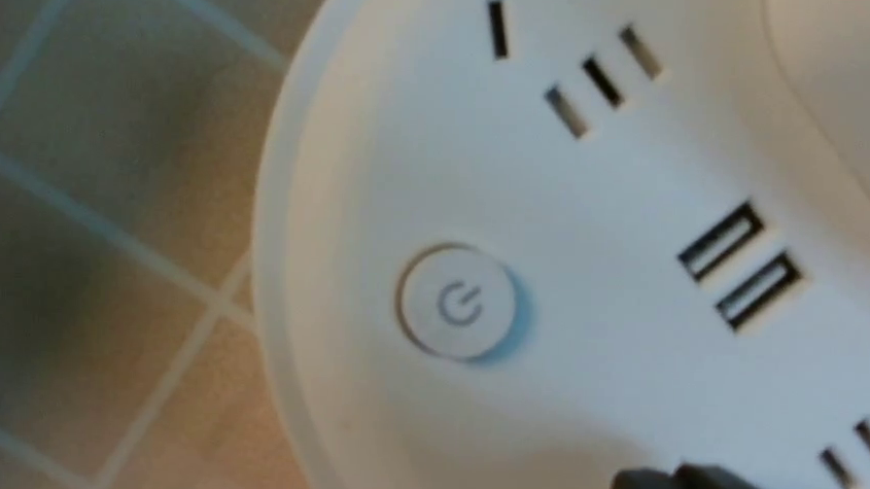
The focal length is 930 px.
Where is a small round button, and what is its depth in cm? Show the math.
Position in the image: (459, 292)
Opposite edges: (399, 303), (516, 303)
Span in pixels = 516 - 399 = 117 px
Real span ≈ 1.5 cm
Depth = focal length * real span / span in pixels = 930 * 1.5 / 117 = 11.9 cm
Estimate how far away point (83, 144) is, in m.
0.149
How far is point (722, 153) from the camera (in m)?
0.123
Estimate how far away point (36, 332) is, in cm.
15.1
